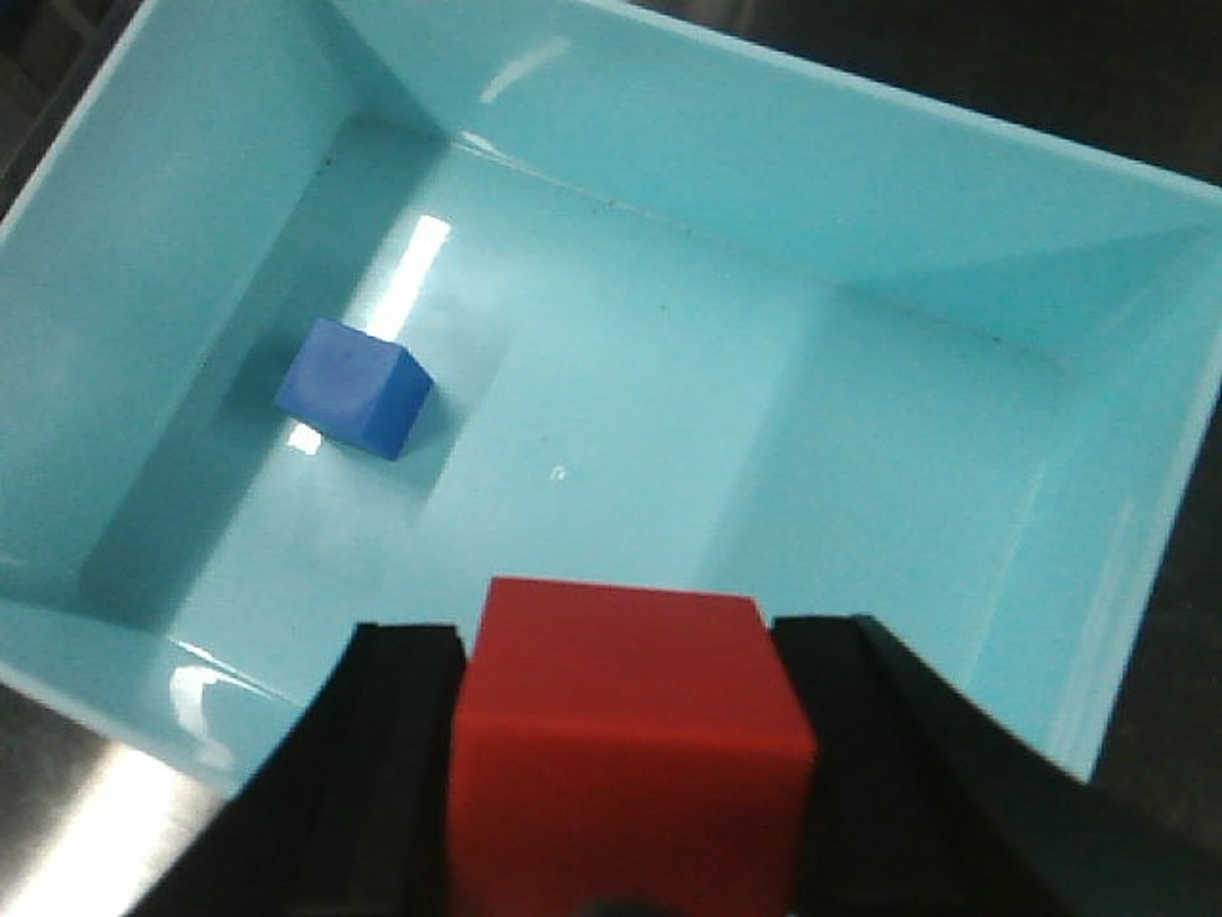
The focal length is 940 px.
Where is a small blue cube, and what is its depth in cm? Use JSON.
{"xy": [354, 388], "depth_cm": 32.2}
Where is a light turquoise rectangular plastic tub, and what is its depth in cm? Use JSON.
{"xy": [115, 251], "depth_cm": 31.1}
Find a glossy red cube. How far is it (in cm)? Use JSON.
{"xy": [621, 660], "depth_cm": 10.0}
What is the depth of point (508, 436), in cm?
34.7
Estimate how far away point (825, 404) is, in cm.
33.8
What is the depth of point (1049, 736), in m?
0.236
